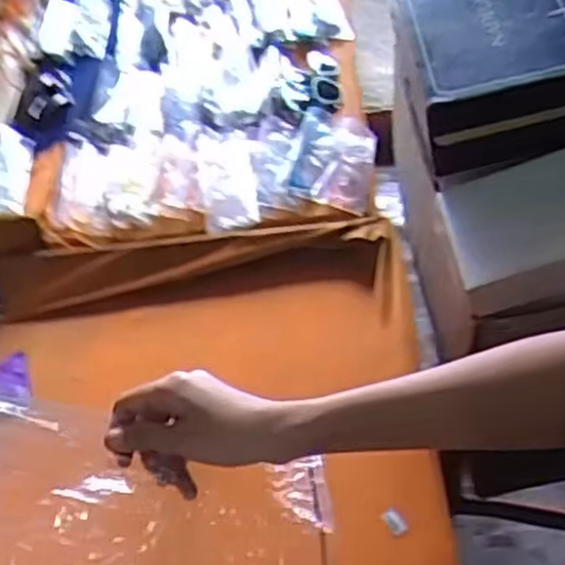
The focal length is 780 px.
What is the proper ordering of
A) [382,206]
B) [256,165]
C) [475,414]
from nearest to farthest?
[475,414] < [256,165] < [382,206]

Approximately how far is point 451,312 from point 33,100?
652mm

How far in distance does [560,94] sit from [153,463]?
0.464 meters

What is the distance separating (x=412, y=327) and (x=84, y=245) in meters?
0.425

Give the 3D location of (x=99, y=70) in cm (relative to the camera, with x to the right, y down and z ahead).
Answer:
(-27.8, -32.2, 119.9)

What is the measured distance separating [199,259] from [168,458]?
0.464 m

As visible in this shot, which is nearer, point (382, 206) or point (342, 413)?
point (342, 413)

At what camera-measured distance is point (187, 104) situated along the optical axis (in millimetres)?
1135

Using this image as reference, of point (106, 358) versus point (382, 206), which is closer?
point (106, 358)

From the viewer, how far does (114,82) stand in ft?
3.916

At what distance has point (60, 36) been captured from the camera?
121.3 centimetres

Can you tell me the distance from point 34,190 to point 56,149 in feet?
0.254

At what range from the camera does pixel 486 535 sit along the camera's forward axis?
1.323 meters

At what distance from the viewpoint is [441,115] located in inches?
26.98

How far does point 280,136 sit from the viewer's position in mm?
1058

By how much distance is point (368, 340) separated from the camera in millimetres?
863

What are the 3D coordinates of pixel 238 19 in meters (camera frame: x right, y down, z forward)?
(-0.070, -0.420, 1.241)

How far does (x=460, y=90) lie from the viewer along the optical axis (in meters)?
0.678

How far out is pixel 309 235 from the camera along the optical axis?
0.926 meters

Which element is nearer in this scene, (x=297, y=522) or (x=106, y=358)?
(x=297, y=522)

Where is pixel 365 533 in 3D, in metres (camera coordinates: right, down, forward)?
(0.075, 0.226, 0.710)

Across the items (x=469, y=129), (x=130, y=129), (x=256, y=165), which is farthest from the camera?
(x=130, y=129)

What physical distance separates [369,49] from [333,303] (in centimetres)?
148.1
